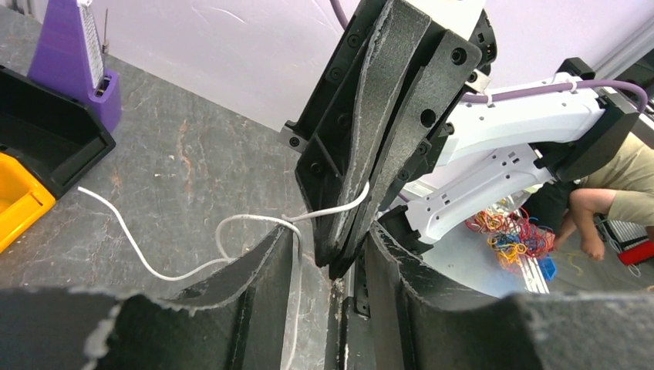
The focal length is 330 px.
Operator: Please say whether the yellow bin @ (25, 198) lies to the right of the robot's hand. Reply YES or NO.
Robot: NO
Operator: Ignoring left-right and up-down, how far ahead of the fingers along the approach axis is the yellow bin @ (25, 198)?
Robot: 5.9 inches from the fingertips.
